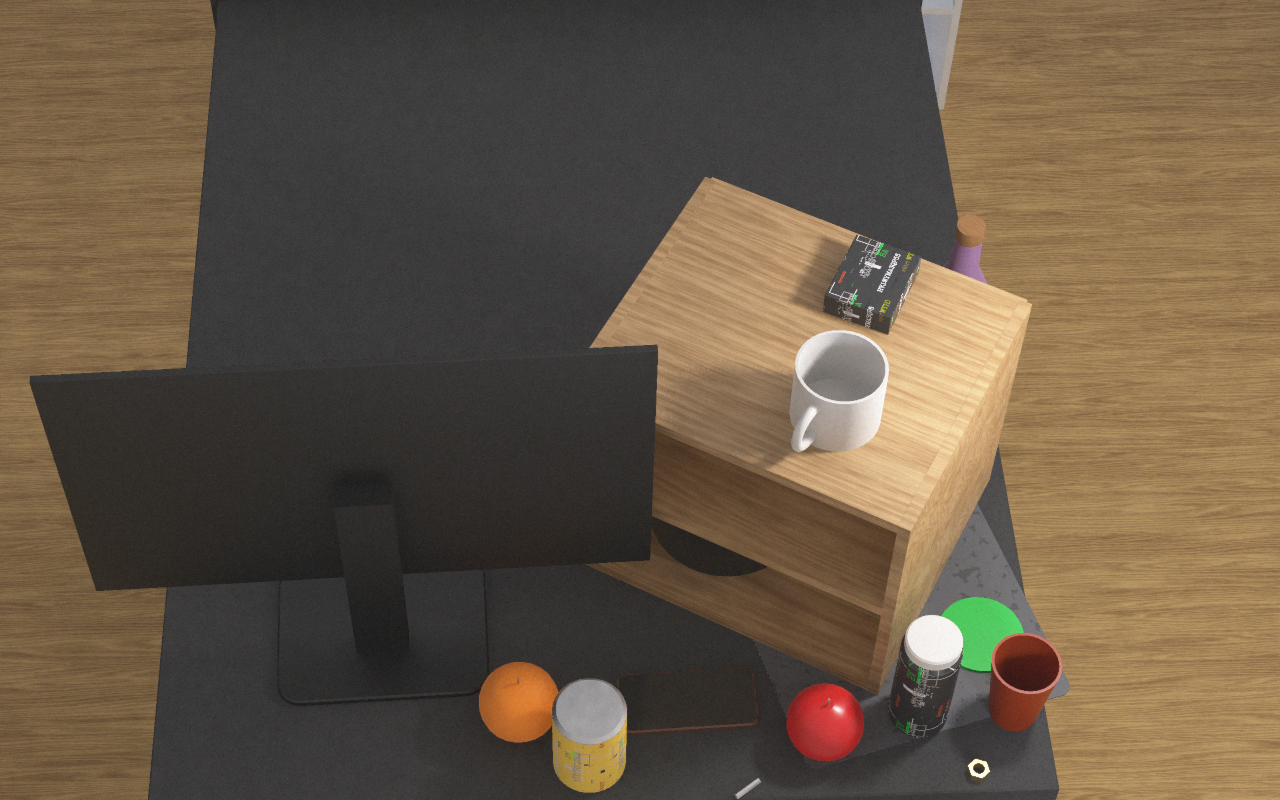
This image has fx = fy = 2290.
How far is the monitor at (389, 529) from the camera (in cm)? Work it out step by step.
True size ≈ 56.0 cm
Opposite edges: (82, 545), (651, 516)
Size in pixels = √((651 − 82)² + (545 − 516)²) = 570 px
Depth = focal length × true size ÷ size in pixels = 2290 × 56.0 ÷ 570 = 225.0 cm
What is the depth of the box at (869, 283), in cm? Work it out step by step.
True size ≈ 7.3 cm
Opposite edges: (837, 272), (906, 296)
Size in pixels = √((906 − 837)² + (296 − 272)²) = 73 px
Depth = focal length × true size ÷ size in pixels = 2290 × 7.3 ÷ 73 = 229.0 cm
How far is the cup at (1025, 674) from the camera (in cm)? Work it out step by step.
True size ≈ 10.0 cm
Opposite edges: (1022, 729), (1028, 633)
Size in pixels = √((1028 − 1022)² + (729 − 633)²) = 96 px
Depth = focal length × true size ÷ size in pixels = 2290 × 10.0 ÷ 96 = 238.5 cm
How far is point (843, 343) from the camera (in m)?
2.198
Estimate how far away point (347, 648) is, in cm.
239.8
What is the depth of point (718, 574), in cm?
245.3
